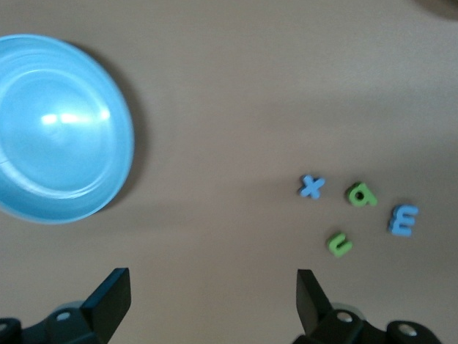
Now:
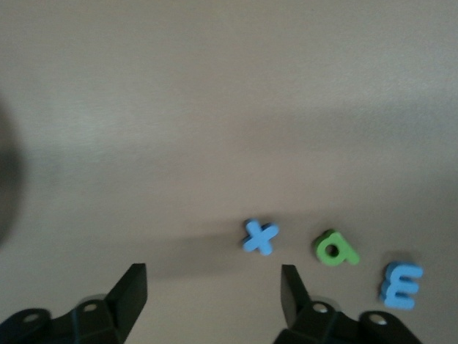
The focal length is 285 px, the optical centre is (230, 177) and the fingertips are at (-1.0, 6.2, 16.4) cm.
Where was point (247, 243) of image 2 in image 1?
[303, 191]
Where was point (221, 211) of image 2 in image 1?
[286, 169]
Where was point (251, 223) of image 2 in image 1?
[306, 177]
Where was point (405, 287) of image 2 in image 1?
[406, 221]
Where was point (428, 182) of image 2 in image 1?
[423, 149]
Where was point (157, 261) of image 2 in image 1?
[240, 203]
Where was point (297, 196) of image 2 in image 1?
[338, 159]
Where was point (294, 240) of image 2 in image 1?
[335, 188]
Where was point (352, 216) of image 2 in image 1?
[373, 172]
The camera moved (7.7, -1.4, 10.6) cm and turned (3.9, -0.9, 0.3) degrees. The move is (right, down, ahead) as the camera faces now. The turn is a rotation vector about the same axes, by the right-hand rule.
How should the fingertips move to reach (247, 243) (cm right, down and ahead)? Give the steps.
Match in image 1: (303, 191)
Lens distortion: small
Corrected for the turn = (303, 191) rotated by (-3.9, 0.9, -0.3) degrees = (308, 210)
Shift in x = 308 - 247 = 61 px
Pixels from centre = 308 - 230 = 78 px
Depth = (focal length * move right - pixels from centre * move ahead) / shift = (285 * 7.7 - 78 * 10.6) / 61 = (2194.5 - 826.8) / 61 = 1367.7 / 61 = 22.4 cm
Right of the camera = (x - centre x) * depth / focal length = (247 - 230) * 22.4 / 285 = 1.3 cm
Down from the camera = (y - centre y) * depth / focal length = (243 - 177) * 22.4 / 285 = 5.2 cm
Offset = (right, down, depth) - fingertips = (1.3, 5.2, 22.4) - (-1.0, 6.2, 16.4) = (2.3, -1.0, 6.0) cm
Between the fingers? no
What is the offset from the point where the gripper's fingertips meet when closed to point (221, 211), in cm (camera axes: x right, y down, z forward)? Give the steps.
Match in image 1: (286, 169)
Lens distortion: small
Corrected for the turn = (286, 169) rotated by (-3.9, 0.9, -0.3) degrees = (291, 188)
Shift in x = 291 - 221 = 70 px
Pixels from centre = 291 - 230 = 61 px
Depth = (focal length * move right - pixels from centre * move ahead) / shift = (285 * 7.7 - 61 * 10.6) / 70 = (2194.5 - 646.6) / 70 = 1547.9 / 70 = 22.1 cm
Right of the camera = (x - centre x) * depth / focal length = (221 - 230) * 22.1 / 285 = -0.7 cm
Down from the camera = (y - centre y) * depth / focal length = (211 - 177) * 22.1 / 285 = 2.6 cm
Offset = (right, down, depth) - fingertips = (-0.7, 2.6, 22.1) - (-1.0, 6.2, 16.4) = (0.3, -3.6, 5.7) cm
Between the fingers? no
